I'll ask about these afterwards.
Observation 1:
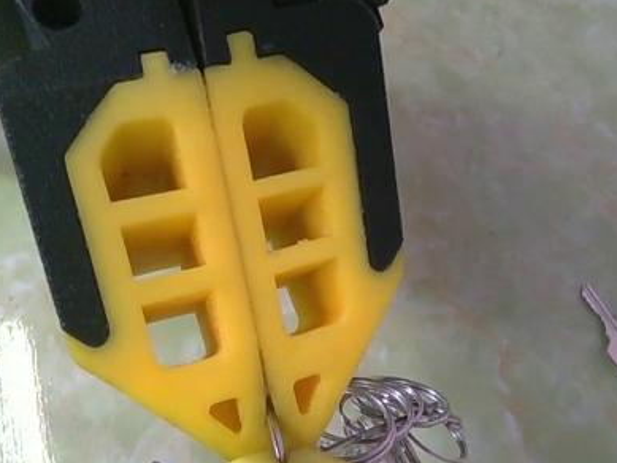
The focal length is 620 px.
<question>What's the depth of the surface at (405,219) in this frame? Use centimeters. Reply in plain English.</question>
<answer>The range from the camera to the surface at (405,219) is 36.9 cm.</answer>
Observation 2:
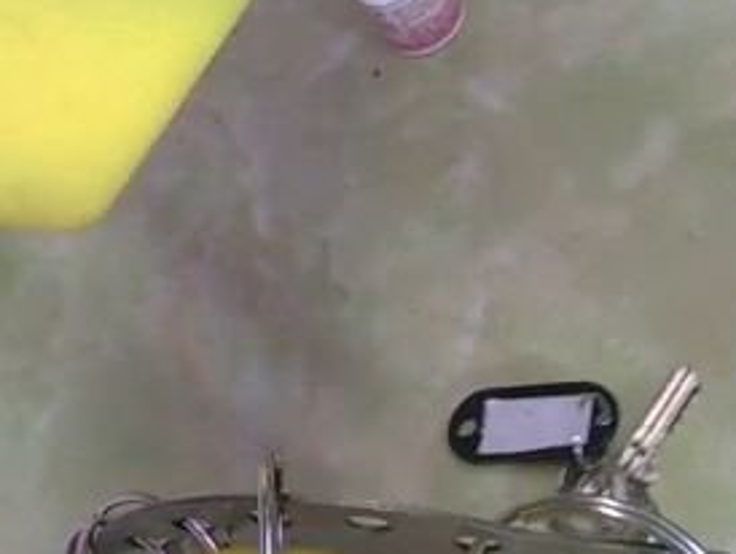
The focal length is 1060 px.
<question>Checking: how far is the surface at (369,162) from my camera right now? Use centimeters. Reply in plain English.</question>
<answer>The z-distance from the camera to the surface at (369,162) is 36.5 cm.</answer>
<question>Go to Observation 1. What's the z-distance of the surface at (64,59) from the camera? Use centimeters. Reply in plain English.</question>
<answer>The camera sees the surface at (64,59) at a depth of 7.8 cm.</answer>
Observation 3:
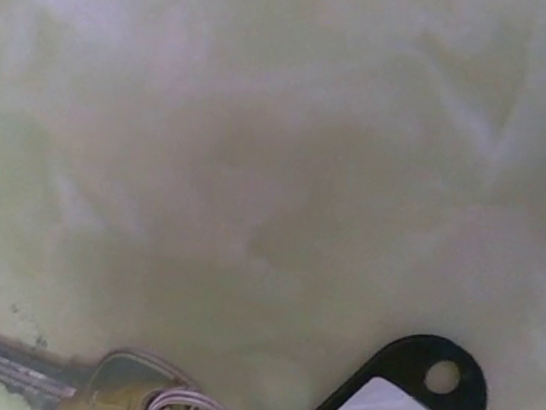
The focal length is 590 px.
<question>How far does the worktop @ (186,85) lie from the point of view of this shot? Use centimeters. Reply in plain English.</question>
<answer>From where the picture was taken, the worktop @ (186,85) is about 9.6 cm away.</answer>
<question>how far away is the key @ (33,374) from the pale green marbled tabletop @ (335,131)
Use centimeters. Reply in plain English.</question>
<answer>A string stretched from the pale green marbled tabletop @ (335,131) to the key @ (33,374) would measure 6.6 cm.</answer>
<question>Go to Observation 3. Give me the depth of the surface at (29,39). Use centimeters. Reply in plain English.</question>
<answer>The camera sees the surface at (29,39) at a depth of 9.5 cm.</answer>
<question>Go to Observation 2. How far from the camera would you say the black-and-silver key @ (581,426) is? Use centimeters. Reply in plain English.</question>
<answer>The range from the camera to the black-and-silver key @ (581,426) is 27.7 cm.</answer>
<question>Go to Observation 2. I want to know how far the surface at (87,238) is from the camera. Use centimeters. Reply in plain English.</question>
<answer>The surface at (87,238) has a depth from the camera of 42.3 cm.</answer>
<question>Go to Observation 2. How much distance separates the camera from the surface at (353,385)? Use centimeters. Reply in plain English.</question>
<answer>From the lens, the surface at (353,385) is about 32.4 cm away.</answer>
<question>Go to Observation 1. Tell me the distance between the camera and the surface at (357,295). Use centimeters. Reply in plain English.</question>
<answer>From where the picture was taken, the surface at (357,295) is about 9.4 cm away.</answer>
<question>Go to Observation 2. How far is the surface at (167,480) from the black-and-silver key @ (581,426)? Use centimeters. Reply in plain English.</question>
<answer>Straight-line distance, the surface at (167,480) to the black-and-silver key @ (581,426): 13.8 cm.</answer>
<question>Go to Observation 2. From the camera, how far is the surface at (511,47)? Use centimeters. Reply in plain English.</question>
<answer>From where the picture was taken, the surface at (511,47) is about 35.8 cm away.</answer>
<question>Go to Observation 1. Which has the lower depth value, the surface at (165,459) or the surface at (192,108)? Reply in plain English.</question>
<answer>Checking the surface at (165,459) against the surface at (192,108), the one with less depth is the surface at (192,108).</answer>
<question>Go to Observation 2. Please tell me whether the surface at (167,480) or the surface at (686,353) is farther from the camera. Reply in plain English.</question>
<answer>Of the surface at (167,480) and the surface at (686,353), the one with the larger depth is the surface at (167,480).</answer>
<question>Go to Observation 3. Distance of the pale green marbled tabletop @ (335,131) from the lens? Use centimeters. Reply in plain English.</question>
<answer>Along the camera's viewing axis, the pale green marbled tabletop @ (335,131) is 9.7 cm out.</answer>
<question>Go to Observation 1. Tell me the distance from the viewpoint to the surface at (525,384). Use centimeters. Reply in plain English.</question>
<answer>The image puts the surface at (525,384) at a depth of 33.1 cm.</answer>
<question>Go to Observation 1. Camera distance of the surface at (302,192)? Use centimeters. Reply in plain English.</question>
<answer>The depth of the surface at (302,192) is 9.0 cm.</answer>
